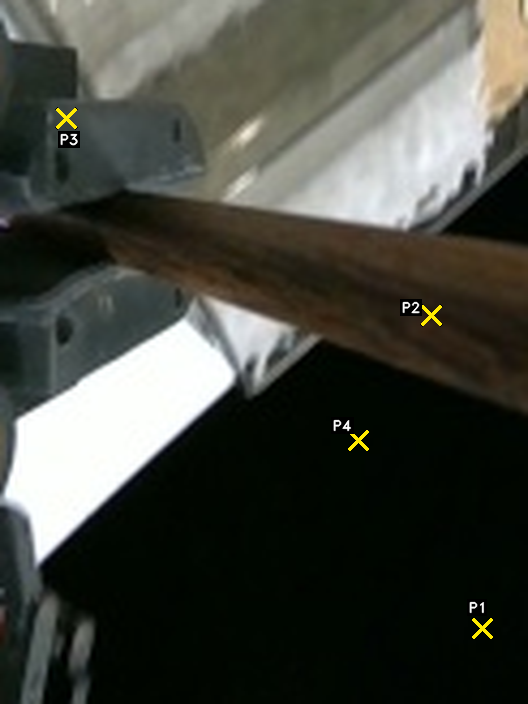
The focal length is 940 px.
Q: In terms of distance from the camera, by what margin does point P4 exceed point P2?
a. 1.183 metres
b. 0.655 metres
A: a
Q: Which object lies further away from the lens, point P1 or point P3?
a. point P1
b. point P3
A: a
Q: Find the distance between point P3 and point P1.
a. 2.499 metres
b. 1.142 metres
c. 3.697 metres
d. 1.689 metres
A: b
